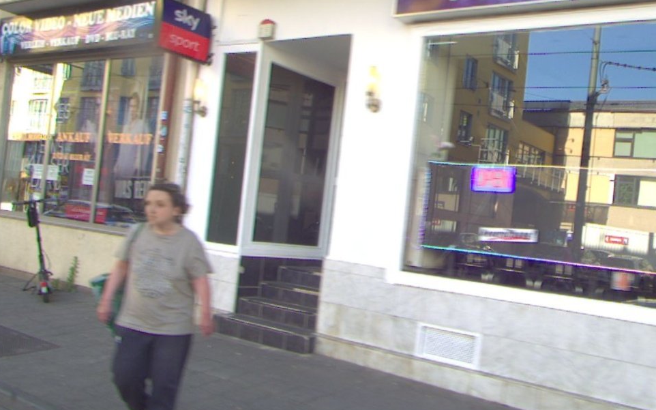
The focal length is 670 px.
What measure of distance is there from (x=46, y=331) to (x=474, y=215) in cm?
469

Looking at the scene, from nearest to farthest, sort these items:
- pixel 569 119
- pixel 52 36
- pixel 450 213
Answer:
pixel 450 213 < pixel 569 119 < pixel 52 36

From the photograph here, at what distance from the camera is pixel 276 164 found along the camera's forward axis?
8025 millimetres

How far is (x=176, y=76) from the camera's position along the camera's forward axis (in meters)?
8.65

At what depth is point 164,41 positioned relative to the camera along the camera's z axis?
25.6 feet

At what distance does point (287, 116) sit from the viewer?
805cm

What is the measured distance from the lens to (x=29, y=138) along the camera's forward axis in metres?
11.1

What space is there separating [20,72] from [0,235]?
2.53m

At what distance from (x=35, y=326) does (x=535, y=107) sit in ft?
21.7

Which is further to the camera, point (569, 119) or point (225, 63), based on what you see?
point (569, 119)

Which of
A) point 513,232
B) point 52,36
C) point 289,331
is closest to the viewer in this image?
point 513,232

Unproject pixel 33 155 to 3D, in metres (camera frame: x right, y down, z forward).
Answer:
(-4.56, -0.73, 11.68)

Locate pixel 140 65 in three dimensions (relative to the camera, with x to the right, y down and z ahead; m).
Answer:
(-2.54, -1.85, 10.14)

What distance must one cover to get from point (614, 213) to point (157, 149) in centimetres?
569

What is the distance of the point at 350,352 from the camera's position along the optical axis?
632 centimetres

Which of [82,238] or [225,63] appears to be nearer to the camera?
[225,63]

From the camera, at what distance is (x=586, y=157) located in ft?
33.5

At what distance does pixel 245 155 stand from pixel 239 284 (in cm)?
135

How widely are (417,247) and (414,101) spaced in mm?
1287

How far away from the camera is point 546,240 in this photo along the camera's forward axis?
516 centimetres

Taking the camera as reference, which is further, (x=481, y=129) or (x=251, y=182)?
(x=481, y=129)

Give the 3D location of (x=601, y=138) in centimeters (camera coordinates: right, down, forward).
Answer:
(431, -102, 1013)

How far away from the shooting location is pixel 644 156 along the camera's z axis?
10.2 metres
